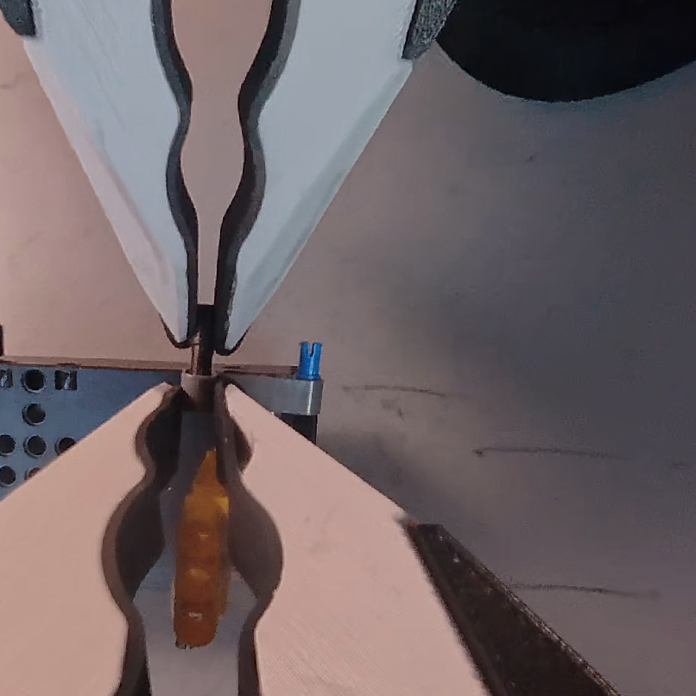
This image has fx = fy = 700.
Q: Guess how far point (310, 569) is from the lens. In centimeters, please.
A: 8.7 cm
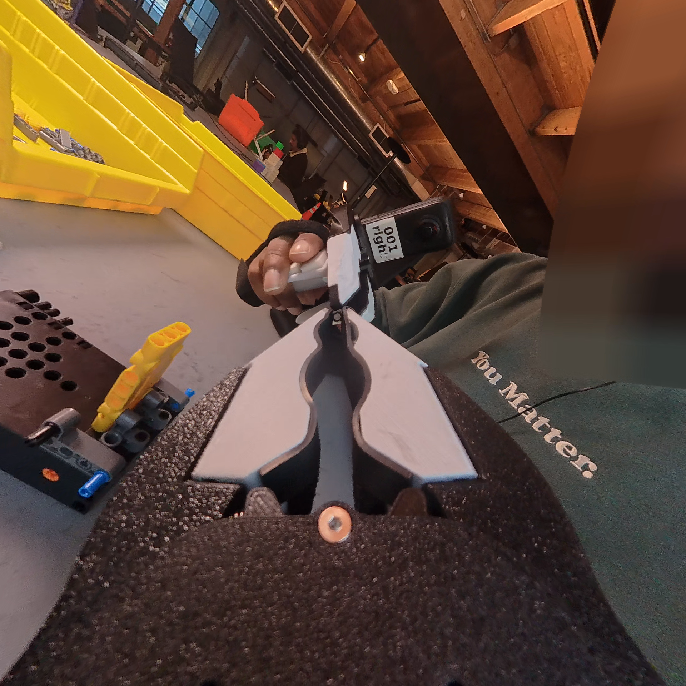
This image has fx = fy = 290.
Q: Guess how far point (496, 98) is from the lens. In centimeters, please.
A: 332.9 cm
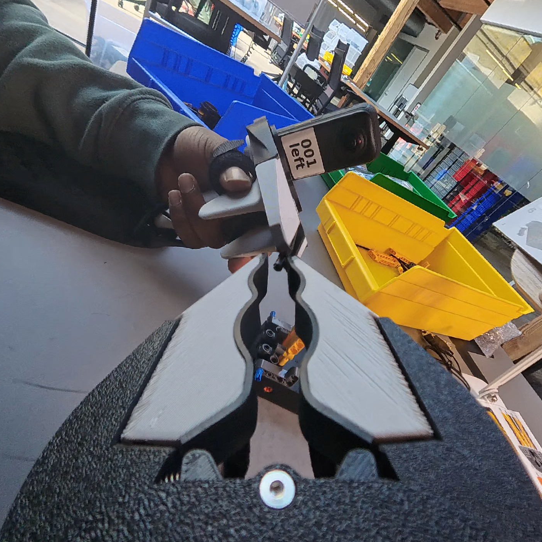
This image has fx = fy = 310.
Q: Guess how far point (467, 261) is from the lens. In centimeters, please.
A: 55.4 cm
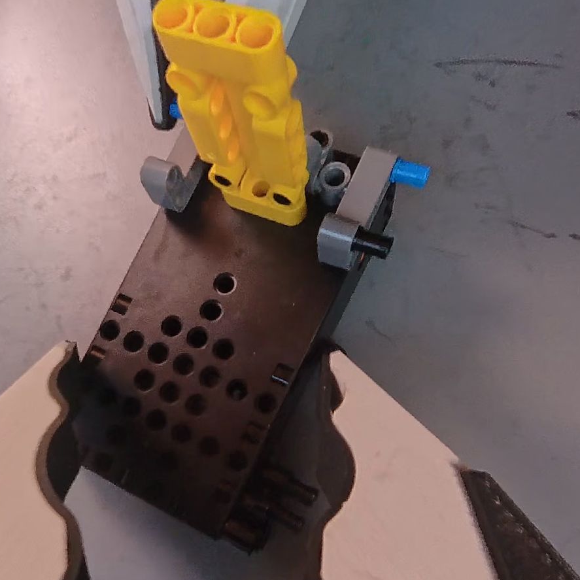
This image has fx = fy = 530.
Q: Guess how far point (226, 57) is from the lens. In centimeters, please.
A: 10.3 cm
